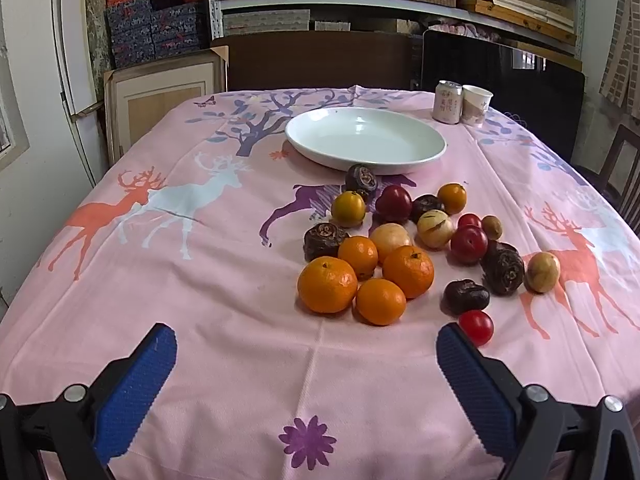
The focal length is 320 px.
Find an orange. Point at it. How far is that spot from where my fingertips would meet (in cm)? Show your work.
Where the fingertips would meet: pixel (305, 321), depth ~ 13.1 cm
Orange: pixel (380, 300), depth ~ 23.7 cm
Ahead = object depth - fingertip depth = 23.7 - 13.1 = 10.6 cm
Right of the fingertips ~ 5.8 cm
Down from the fingertips ~ 1.3 cm
Distance = sqrt(ahead**2 + right**2 + down**2) = sqrt(10.6**2 + 5.8**2 + 1.3**2) = 12.2 cm
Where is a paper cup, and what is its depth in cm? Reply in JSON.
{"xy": [475, 97], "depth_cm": 57.6}
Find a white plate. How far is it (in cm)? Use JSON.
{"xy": [386, 141], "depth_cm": 52.3}
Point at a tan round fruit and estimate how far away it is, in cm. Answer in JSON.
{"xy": [434, 227], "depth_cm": 30.1}
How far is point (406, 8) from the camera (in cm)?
109.9
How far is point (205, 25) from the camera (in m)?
1.207
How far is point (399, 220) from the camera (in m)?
0.342
